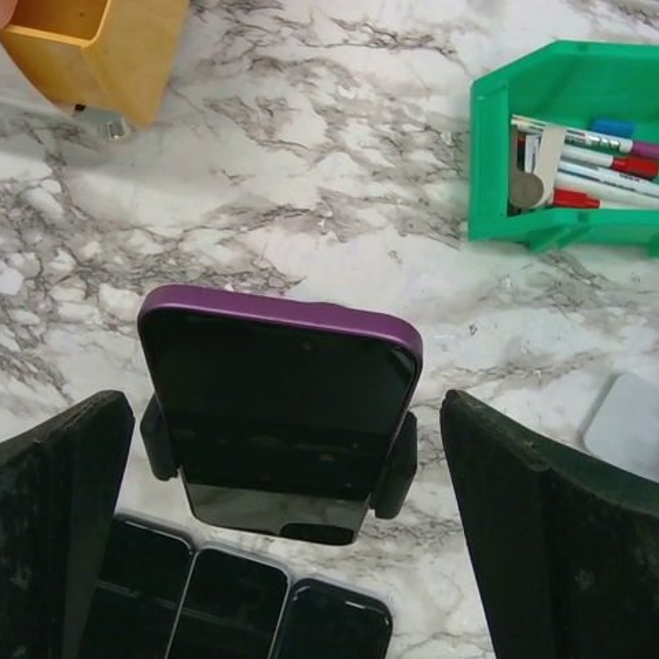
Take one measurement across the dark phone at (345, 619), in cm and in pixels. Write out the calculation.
True span ≈ 7.4 cm
Edge pixels: (284, 619), (390, 619)
Span in the image = 390 - 284 = 106 px
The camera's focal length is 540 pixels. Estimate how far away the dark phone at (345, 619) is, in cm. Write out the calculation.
Distance = focal length · true span / span in the image = 540 · 7.4 / 106 = 37.7 cm
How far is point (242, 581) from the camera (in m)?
0.380
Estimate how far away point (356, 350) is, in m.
0.126
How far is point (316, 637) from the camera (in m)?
0.375
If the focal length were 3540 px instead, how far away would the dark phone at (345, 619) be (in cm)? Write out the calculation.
Distance = focal length · true span / span in the image = 3540 · 7.4 / 106 = 247.1 cm
